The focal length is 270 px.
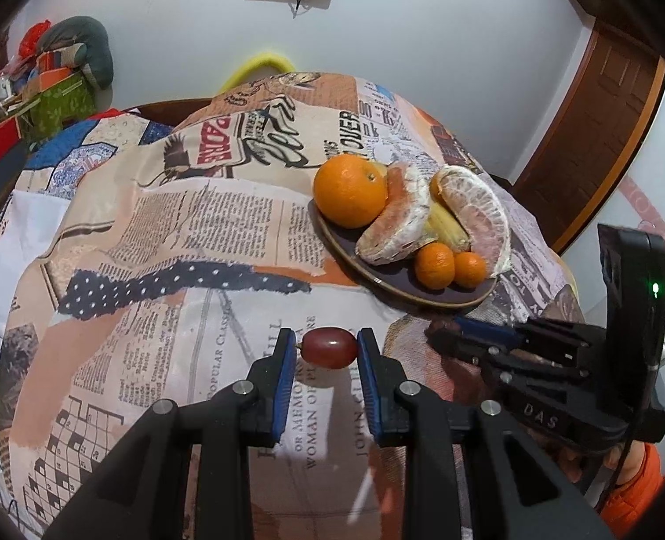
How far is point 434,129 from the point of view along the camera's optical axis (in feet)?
1.833

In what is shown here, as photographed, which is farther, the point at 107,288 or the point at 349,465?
the point at 107,288

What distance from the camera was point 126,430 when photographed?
9.1 centimetres

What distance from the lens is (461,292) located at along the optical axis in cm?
21.3

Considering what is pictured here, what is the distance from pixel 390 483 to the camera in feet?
0.351

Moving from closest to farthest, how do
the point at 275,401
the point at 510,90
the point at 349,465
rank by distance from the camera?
1. the point at 275,401
2. the point at 349,465
3. the point at 510,90

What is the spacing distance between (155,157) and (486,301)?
1.208 feet

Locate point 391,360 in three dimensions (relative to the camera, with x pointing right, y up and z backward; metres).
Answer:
(0.022, -0.034, -0.095)

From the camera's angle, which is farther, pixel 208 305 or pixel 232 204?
pixel 232 204

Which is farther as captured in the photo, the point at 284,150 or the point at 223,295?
the point at 284,150

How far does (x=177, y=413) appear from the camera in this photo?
62 mm

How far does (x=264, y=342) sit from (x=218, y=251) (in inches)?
2.82

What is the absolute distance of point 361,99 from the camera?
1.671 feet

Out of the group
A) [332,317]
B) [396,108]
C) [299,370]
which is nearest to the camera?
[299,370]

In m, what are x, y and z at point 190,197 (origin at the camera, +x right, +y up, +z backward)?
(-0.120, 0.062, -0.200)

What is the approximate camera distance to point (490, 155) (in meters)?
1.776

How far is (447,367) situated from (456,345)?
0.021 meters

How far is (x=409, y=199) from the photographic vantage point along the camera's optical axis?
0.196m

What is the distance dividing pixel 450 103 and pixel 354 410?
1.857 meters

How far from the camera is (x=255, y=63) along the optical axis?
1001 mm

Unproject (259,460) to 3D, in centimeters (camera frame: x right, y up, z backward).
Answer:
(-3.5, -9.2, -10.3)

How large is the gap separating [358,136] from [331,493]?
1.584ft

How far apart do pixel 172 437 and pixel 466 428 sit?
0.082 m
